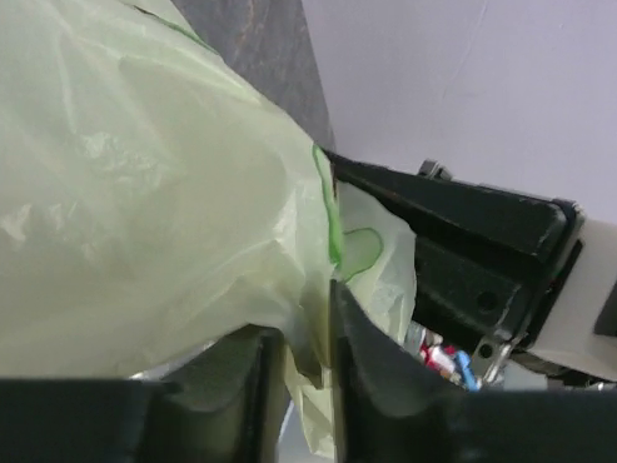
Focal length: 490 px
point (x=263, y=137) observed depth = 139mm
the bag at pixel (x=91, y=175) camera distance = 134mm
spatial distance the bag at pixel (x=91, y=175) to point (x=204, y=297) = 48mm
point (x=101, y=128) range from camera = 136mm
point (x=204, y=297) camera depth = 122mm
